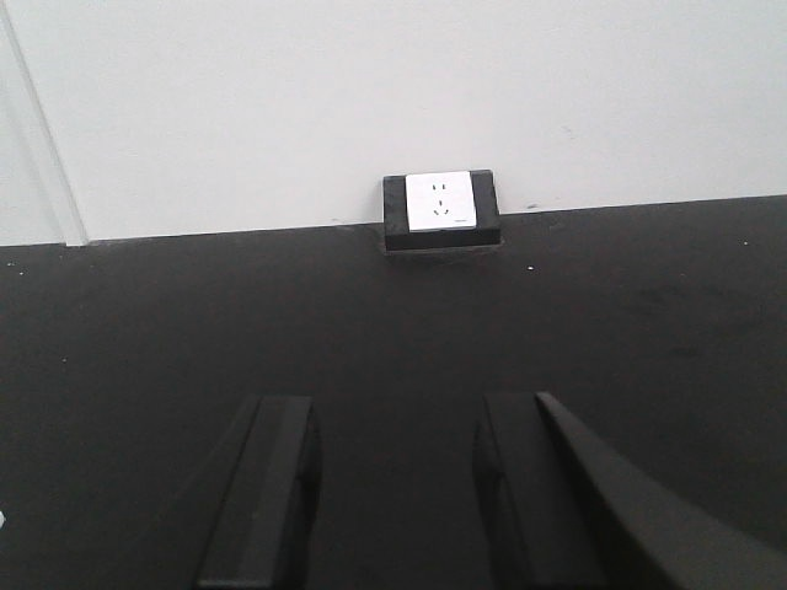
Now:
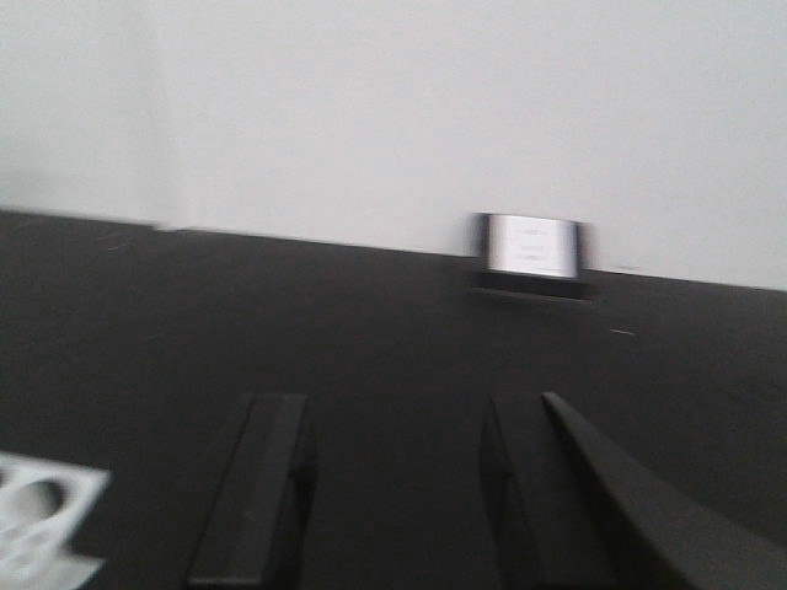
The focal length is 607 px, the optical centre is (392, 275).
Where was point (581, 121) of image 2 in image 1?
[464, 71]
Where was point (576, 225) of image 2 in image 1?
[483, 173]
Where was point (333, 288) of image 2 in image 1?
[253, 275]
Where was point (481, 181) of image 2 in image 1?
[381, 145]
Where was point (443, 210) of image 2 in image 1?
[350, 181]
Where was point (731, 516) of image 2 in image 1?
[643, 418]
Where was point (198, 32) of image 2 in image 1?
[62, 37]
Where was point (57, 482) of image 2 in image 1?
out of view
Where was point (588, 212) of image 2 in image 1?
[492, 158]
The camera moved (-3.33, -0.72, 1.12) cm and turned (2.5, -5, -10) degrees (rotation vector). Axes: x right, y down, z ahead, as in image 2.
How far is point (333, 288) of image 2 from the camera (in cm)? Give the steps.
In image 1: (253, 275)
Lens distortion: small
With the camera's turn undone = (253, 275) rotated by (-2.5, 5, 10) degrees = (307, 282)
Parallax in x = 307 − 333 = -26 px
Pixels from centre = 307 − 392 = -85 px
Depth = (focal length × move right − pixels from centre × move ahead) ÷ parallax = (607 × (-3.33) − (-85) × 1.12) ÷ (-26) = (-2021.31 − (-95.2)) ÷ (-26) = -1926.11 ÷ (-26) = 74.1 cm
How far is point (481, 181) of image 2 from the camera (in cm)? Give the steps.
In image 1: (381, 145)
Lens distortion: small
With the camera's turn undone = (381, 145) rotated by (-2.5, 5, 10) degrees = (454, 177)
Parallax in x = 454 − 481 = -27 px
Pixels from centre = 454 − 392 = 62 px
Depth = (focal length × move right − pixels from centre × move ahead) ÷ parallax = (607 × (-3.33) − 62 × 1.12) ÷ (-27) = (-2021.31 − 69.44) ÷ (-27) = -2090.75 ÷ (-27) = 77.4 cm
